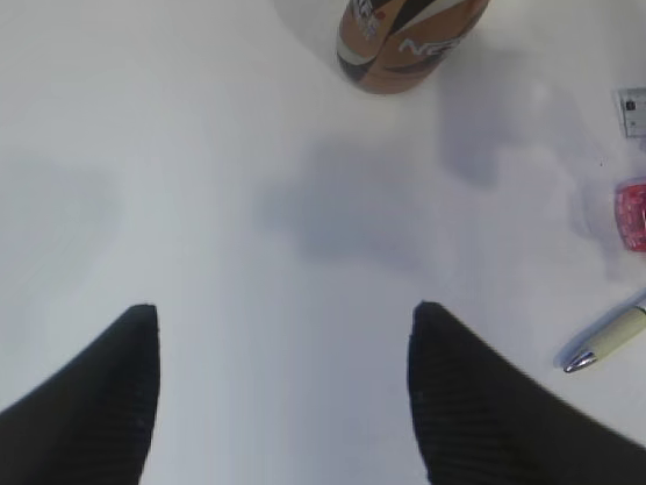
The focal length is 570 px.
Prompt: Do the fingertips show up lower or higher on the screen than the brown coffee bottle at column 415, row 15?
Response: lower

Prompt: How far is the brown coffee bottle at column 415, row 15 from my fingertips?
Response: about 175 millimeters

